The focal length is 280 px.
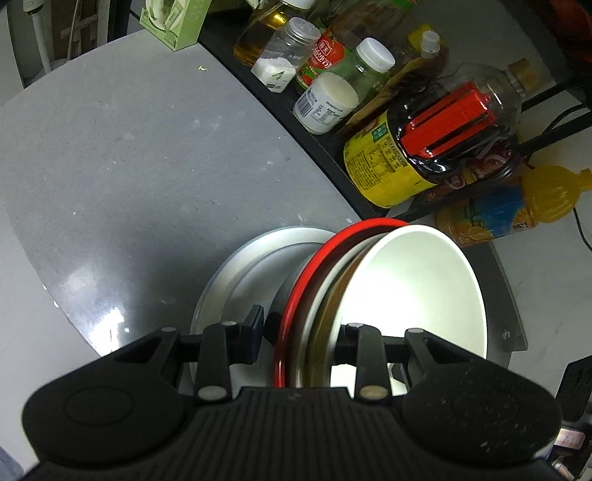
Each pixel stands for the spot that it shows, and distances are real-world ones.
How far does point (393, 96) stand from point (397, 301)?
208mm

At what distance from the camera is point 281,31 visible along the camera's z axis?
21.8 cm

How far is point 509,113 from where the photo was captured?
6.42 inches

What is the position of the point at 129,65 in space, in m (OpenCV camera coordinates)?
(-0.183, -0.196, 0.216)

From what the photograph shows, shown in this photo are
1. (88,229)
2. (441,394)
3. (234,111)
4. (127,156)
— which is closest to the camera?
(441,394)

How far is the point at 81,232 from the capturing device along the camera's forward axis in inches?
6.73

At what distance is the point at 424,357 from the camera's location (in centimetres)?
7.3

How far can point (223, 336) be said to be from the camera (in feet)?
0.295

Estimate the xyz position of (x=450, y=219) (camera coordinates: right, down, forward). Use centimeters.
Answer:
(24.1, -3.4, 37.5)

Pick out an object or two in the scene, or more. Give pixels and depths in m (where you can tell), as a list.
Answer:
- grey plate (241, 266): 0.194 m
- red-rimmed bowl (315, 259)
- white bowl (418, 289): 0.197 m
- grey tabletop (122, 155): 0.200 m

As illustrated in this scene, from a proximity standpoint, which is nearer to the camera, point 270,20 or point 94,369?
point 94,369

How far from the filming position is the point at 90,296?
165 millimetres

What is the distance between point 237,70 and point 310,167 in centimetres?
14.8

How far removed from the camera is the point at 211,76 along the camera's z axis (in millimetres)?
265

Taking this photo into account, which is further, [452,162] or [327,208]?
[327,208]

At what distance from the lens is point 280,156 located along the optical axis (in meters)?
0.283

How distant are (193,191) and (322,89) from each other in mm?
166

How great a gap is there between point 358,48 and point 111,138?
0.243m
